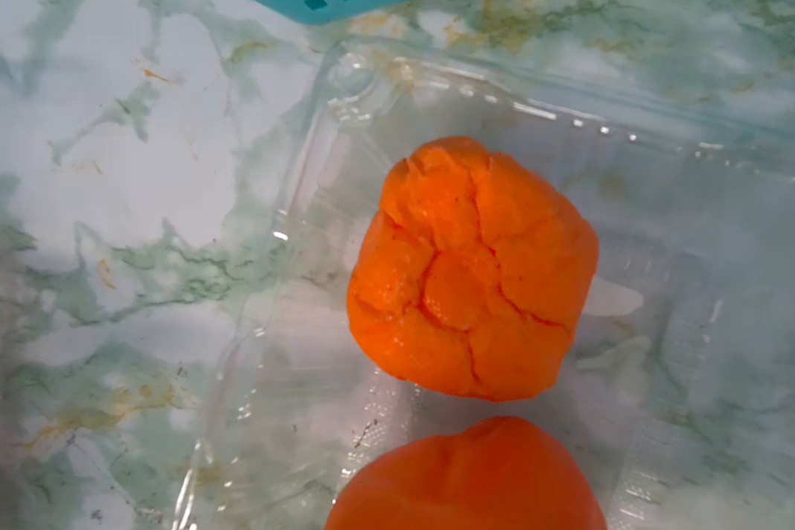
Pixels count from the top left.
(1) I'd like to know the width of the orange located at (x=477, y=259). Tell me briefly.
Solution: The orange located at (x=477, y=259): about 5.6 centimetres.
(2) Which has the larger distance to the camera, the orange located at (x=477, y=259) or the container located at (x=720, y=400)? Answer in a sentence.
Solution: I think the container.
